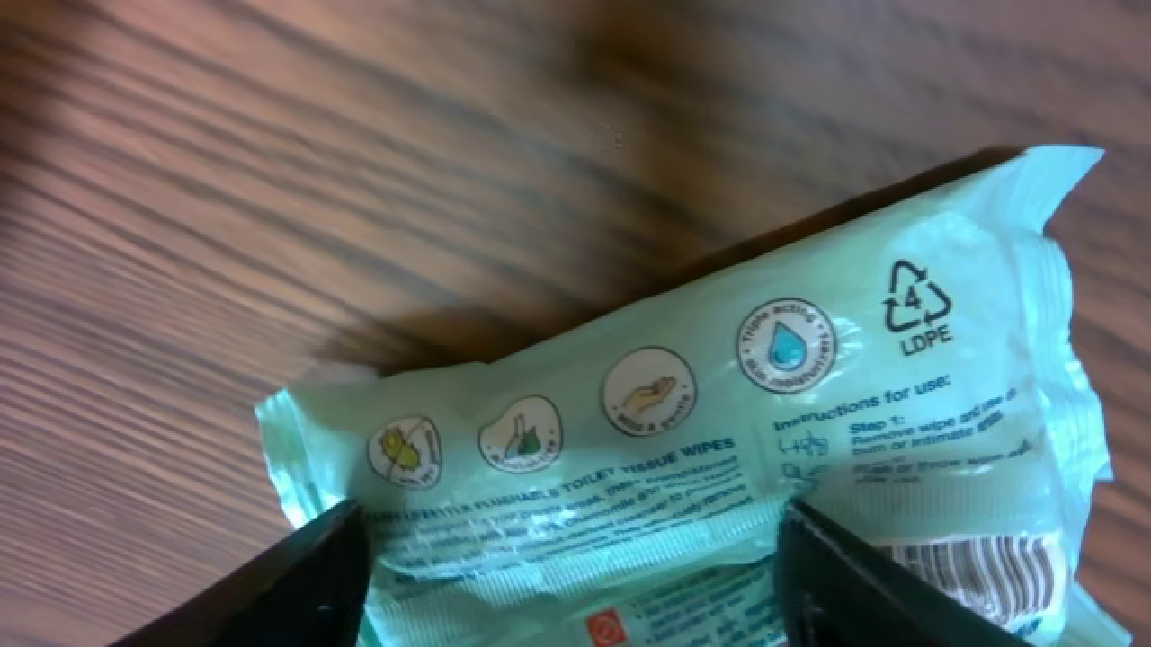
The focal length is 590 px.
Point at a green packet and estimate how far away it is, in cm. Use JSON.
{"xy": [572, 475], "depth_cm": 9.1}
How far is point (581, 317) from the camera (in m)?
0.10
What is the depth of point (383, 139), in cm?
9.5
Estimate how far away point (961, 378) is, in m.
0.09
